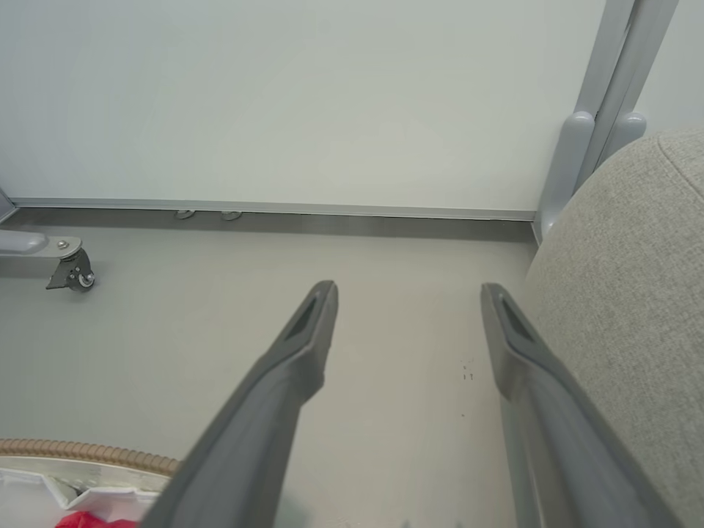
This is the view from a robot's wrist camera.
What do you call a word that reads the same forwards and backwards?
A palindrome

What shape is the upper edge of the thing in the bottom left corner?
Gently curved

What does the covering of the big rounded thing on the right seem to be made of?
Woven fabric

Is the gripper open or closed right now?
The gripper is open, with a gap between its two fingers.

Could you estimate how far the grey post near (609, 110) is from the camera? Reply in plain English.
The grey post near (609, 110) sits 41.7 cm from the camera.

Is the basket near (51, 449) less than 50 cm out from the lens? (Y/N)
Y.

